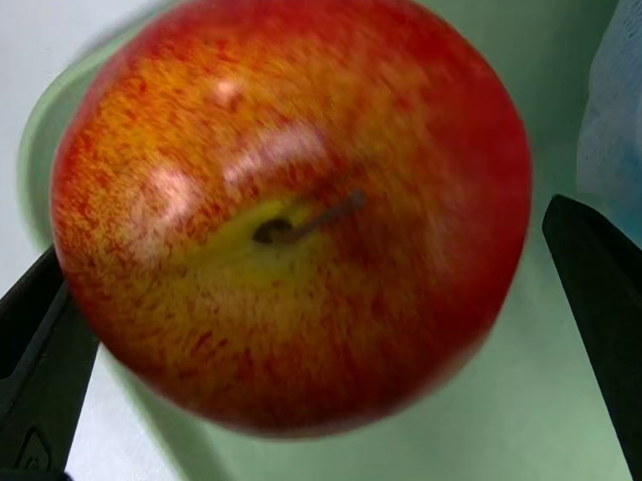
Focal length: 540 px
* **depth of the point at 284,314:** 69 millimetres
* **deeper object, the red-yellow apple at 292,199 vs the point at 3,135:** the point at 3,135
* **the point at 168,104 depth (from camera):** 67 millimetres
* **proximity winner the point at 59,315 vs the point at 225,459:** the point at 59,315
